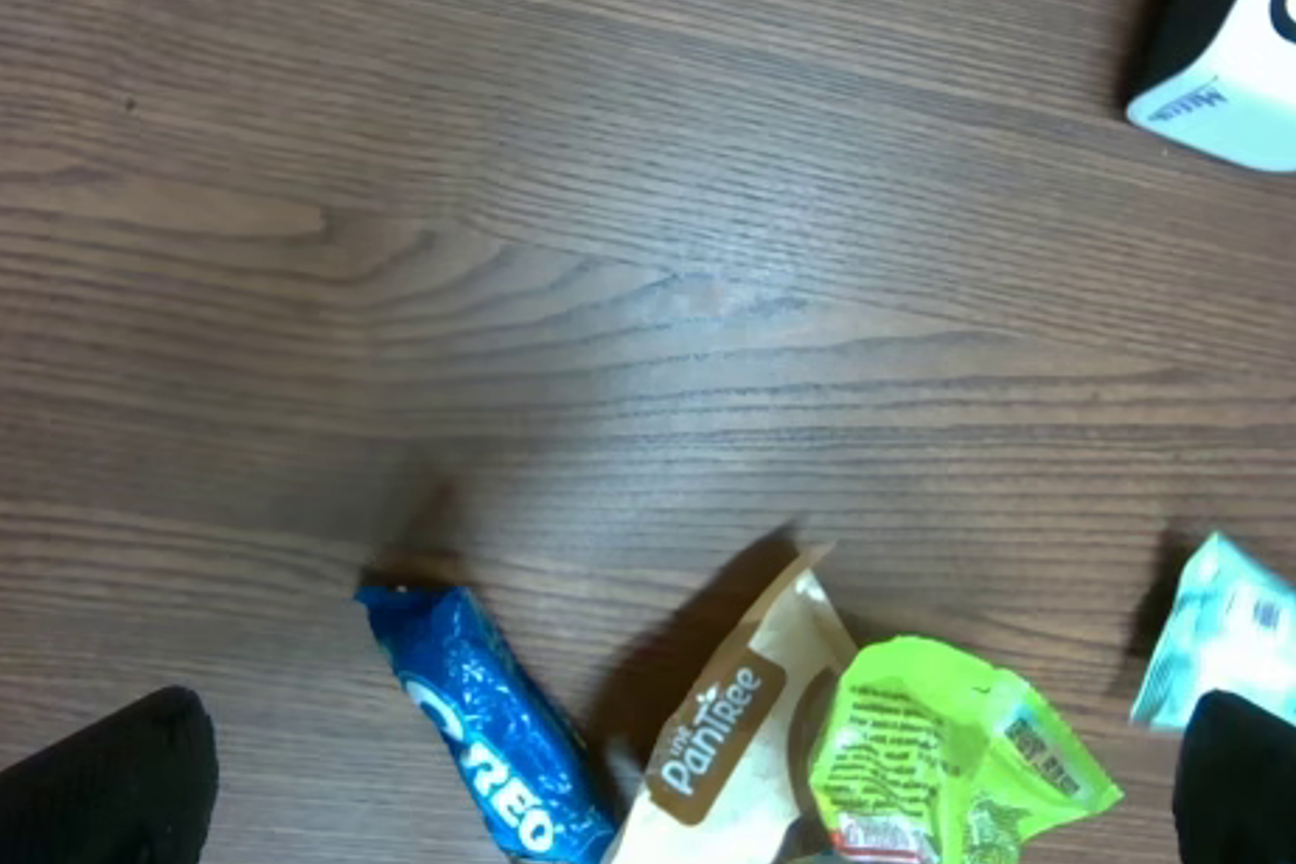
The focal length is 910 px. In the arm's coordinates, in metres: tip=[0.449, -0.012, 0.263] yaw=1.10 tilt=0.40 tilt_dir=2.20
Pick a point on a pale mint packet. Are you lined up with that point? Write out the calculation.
Pale mint packet: pixel (1255, 632)
Going straight down, the gripper lands at: (547, 437)
Error right in the image ≈ 0.310 m
Error up in the image ≈ -0.088 m
Image right, in the arm's axes = (cos(yaw), sin(yaw)) = (cos(1.10), sin(1.10)) = (0.454, 0.891)
Image up, in the arm's axes = (-sin(yaw), cos(yaw)) = (-0.891, 0.454)
Move = error right × image right + error up × image up = 0.310 × (0.454, 0.891) + (-0.088) × (-0.891, 0.454) = (0.219, 0.236) m
Target = tip + move = (0.449, -0.012) + (0.219, 0.236) = (0.668, 0.224) m
Distance to move = √(0.219² + 0.236²) = 0.322 m
Lined up (within 0.02 m)? 0.322 ≥ 0.02, so no
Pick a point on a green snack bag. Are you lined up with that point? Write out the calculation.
Green snack bag: pixel (955, 770)
Going straight down, the gripper lands at: (547, 437)
Error right in the image ≈ 0.134 m
Error up in the image ≈ -0.106 m
Image right, in the arm's axes = (cos(yaw), sin(yaw)) = (cos(1.10), sin(1.10)) = (0.454, 0.891)
Image up, in the arm's axes = (-sin(yaw), cos(yaw)) = (-0.891, 0.454)
Move = error right × image right + error up × image up = 0.134 × (0.454, 0.891) + (-0.106) × (-0.891, 0.454) = (0.155, 0.071) m
Target = tip + move = (0.449, -0.012) + (0.155, 0.071) = (0.604, 0.059) m
Distance to move = √(0.155² + 0.071²) = 0.170 m
Lined up (within 0.02 m)? 0.170 ≥ 0.02, so no
